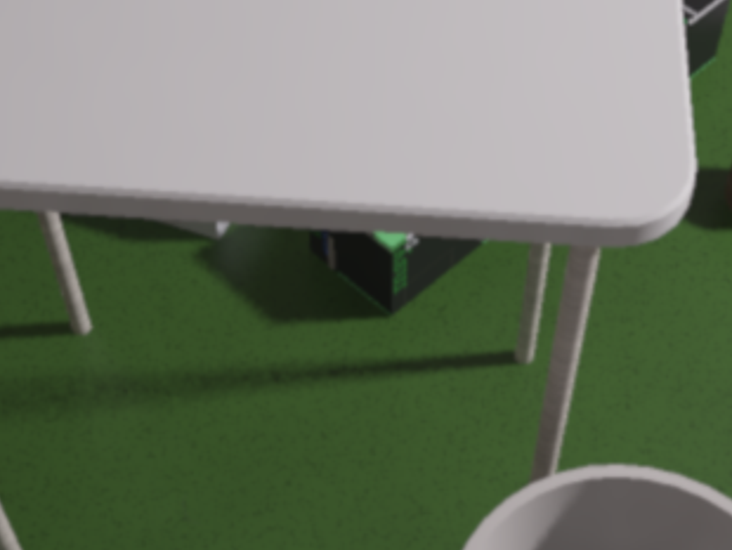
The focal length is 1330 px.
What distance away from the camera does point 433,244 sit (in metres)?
0.455

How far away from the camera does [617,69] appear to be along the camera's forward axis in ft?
0.888

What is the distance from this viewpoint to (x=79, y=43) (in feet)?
0.907

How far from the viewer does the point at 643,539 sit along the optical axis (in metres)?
0.318

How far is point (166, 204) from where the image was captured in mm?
252

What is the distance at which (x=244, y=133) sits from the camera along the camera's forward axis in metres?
0.260
